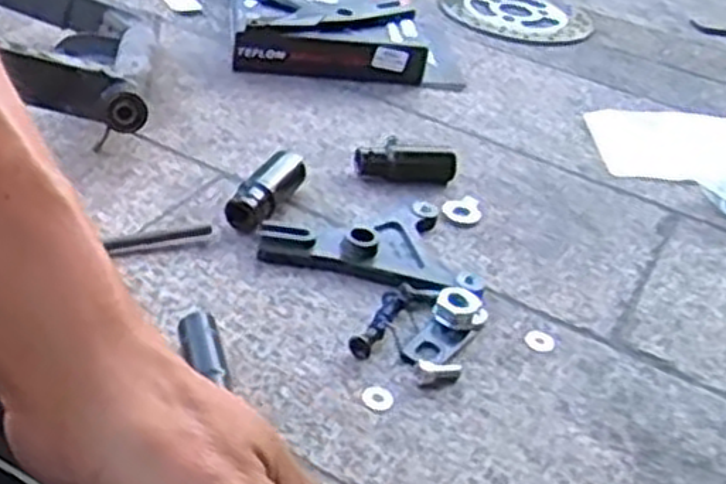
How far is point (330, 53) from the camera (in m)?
0.860
